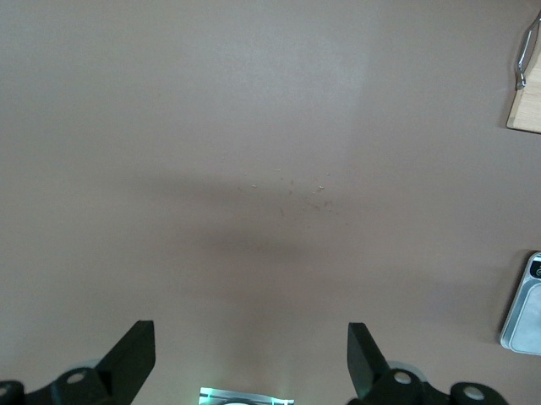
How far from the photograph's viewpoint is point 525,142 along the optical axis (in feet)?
1.796

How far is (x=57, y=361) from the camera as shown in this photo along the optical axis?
25.64 inches

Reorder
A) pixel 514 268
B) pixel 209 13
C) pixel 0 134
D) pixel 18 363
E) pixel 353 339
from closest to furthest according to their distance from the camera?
pixel 353 339 → pixel 209 13 → pixel 0 134 → pixel 514 268 → pixel 18 363

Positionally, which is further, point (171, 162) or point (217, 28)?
point (171, 162)

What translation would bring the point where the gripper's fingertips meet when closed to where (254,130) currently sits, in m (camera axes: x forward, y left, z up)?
(0.375, 0.021, 0.187)

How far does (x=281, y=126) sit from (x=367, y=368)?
18.20 inches

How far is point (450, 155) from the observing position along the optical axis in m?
0.553

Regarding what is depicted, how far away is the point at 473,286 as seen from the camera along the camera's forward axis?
0.616m

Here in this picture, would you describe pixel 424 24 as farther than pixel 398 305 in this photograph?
No

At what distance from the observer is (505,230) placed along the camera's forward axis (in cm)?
58.7

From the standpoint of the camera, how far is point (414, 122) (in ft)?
1.766

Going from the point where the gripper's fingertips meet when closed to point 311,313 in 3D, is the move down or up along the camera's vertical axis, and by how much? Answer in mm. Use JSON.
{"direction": "down", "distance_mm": 144}

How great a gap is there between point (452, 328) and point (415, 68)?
0.493 metres

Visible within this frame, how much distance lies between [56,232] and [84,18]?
0.360 m

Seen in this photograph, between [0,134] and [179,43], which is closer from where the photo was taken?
[179,43]

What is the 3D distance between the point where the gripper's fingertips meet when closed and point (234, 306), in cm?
48.1

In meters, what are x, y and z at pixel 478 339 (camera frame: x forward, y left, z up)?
(0.646, -0.408, -0.266)

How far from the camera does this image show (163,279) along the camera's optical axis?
0.608 metres

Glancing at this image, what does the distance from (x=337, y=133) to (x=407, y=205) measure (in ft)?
0.587

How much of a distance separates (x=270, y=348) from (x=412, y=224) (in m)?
0.363

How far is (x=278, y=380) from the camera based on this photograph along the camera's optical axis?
668 mm

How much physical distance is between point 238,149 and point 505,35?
45.5 centimetres

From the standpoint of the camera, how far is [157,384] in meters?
0.668

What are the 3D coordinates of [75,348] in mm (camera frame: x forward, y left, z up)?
(644, 392, -282)

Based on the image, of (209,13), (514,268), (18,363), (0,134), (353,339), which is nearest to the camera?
(353,339)

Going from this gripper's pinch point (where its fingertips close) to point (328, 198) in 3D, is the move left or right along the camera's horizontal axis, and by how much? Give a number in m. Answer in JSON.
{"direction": "right", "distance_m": 0.106}

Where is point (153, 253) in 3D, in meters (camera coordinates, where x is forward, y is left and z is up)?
(0.594, 0.218, -0.086)
